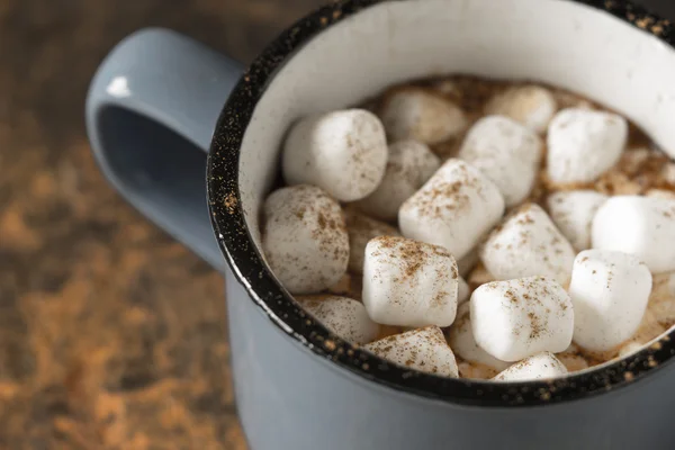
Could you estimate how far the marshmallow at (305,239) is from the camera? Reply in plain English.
The marshmallow at (305,239) sits 8.8 in from the camera.
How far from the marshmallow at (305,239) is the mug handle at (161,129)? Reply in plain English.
Measured point to point, the mug handle at (161,129) and the marshmallow at (305,239) are 2.2 in apart.
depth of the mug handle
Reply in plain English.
The mug handle sits 10.7 in from the camera.
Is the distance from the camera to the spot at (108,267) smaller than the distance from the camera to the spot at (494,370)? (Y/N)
N.
